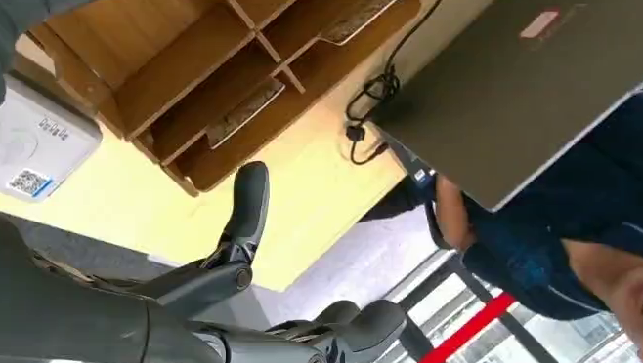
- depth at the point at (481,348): 3695 mm
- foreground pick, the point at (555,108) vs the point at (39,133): the point at (39,133)
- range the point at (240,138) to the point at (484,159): 222 mm
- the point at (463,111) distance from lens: 451 mm
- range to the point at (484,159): 387 mm
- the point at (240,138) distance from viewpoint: 290 mm
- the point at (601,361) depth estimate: 3224 mm
